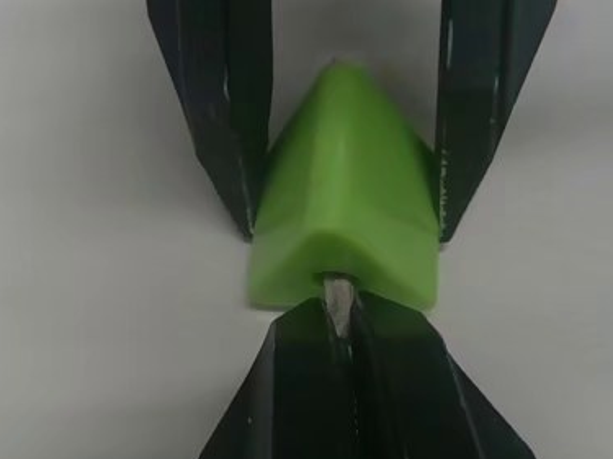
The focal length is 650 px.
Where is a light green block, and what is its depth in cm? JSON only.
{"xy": [345, 209], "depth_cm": 9.5}
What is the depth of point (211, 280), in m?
0.12
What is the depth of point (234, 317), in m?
0.11
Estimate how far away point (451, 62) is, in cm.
9.0
